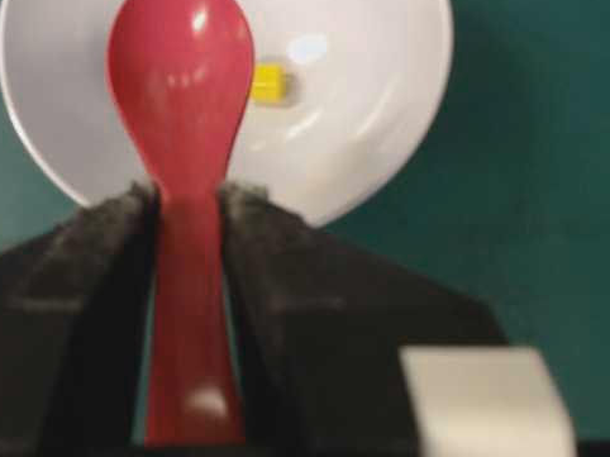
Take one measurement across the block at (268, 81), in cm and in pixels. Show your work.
Real size ≈ 1.5 cm
Edges: (268, 63), (268, 103)
Apparent size = 103 - 63 = 40 px
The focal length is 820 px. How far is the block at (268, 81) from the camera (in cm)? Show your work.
Distance from the camera = focal length × real size / apparent size = 820 × 1.5 / 40 = 30.8 cm
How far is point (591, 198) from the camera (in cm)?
31.2
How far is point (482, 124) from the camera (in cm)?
32.3
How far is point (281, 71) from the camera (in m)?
0.31
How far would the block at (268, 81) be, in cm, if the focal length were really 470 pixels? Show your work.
Distance from the camera = focal length × real size / apparent size = 470 × 1.5 / 40 = 17.6 cm
